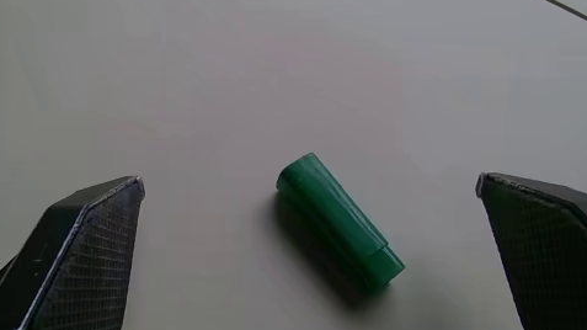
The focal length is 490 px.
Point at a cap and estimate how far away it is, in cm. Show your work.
Location: (339, 222)
Opposite edges: (286, 166), (384, 284)
Size in pixels = sqrt((384 - 286)^2 + (284 - 166)^2) = 153 px
True size: about 3.2 cm
Depth = focal length * true size / size in pixels = 490 * 3.2 / 153 = 10.2 cm
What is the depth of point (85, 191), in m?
0.089
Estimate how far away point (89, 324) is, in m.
0.071
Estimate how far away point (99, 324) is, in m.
0.075
